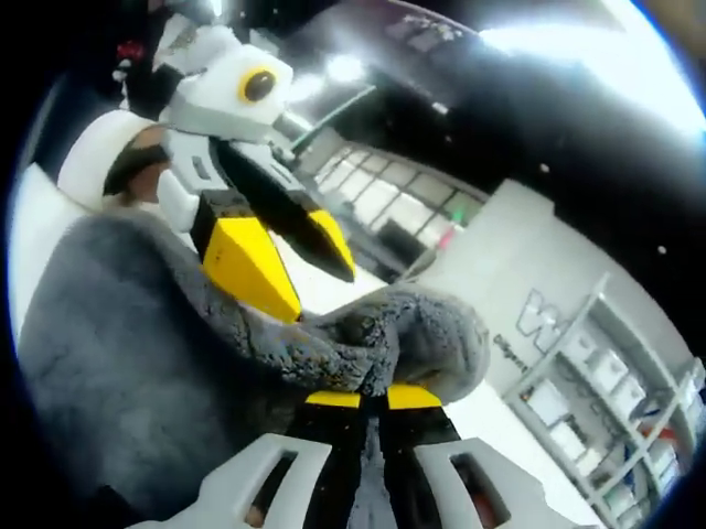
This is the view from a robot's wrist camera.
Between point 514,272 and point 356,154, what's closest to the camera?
Point 514,272
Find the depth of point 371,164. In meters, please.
4.94 m
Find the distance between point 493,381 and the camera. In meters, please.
2.04 m
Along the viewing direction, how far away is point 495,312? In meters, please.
2.29 m
